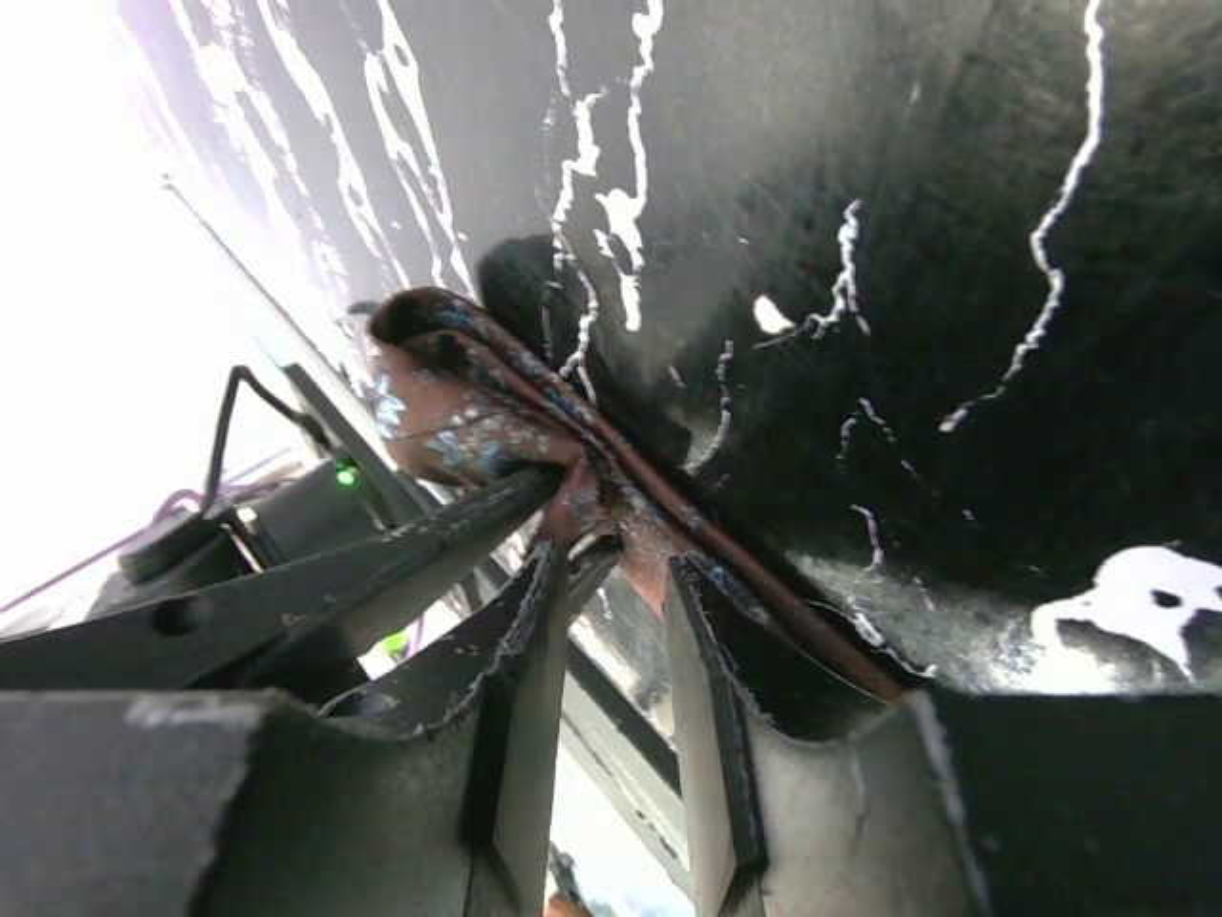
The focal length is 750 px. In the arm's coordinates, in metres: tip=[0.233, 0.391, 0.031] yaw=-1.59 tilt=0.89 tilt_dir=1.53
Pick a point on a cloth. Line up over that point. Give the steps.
Cloth: pixel (472, 409)
Spot straight below the gripper: (674, 520)
Error right in the picture: about -0.046 m
Error up in the picture: about 0.009 m
Picture right, in the arm's axes = (cos(yaw), sin(yaw)) = (cos(-1.59), sin(-1.59)) = (-0.019, -1.000)
Picture up, in the arm's axes = (-sin(yaw), cos(yaw)) = (1.000, -0.019)
Move = error right * picture right + error up * picture up = -0.046 * (-0.019, -1.000) + 0.009 * (1.000, -0.019) = (0.010, 0.046) m
Target = tip + move = (0.233, 0.391) + (0.010, 0.046) = (0.243, 0.437) m
Length of the move = sqrt(0.010^2 + 0.046^2) = 0.047 m
Lined up before moving (within 0.02 m)? 0.047 >= 0.02, so no
